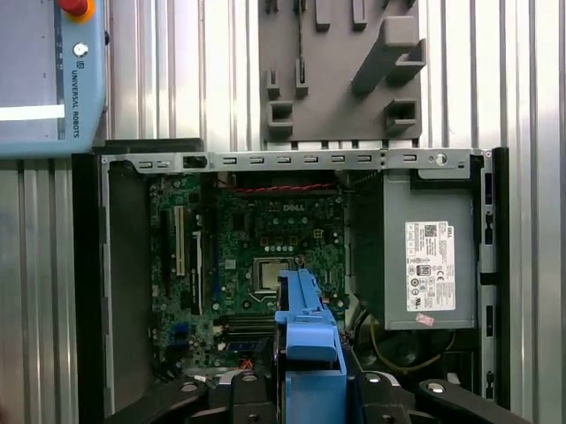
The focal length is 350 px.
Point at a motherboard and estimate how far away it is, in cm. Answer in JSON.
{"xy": [265, 255], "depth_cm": 43.9}
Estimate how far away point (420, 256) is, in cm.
30.1
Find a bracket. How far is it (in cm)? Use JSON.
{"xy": [306, 326], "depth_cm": 14.1}
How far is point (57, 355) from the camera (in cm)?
45.9
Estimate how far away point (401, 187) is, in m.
0.30
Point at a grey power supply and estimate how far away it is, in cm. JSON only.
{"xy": [425, 255], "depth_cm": 30.1}
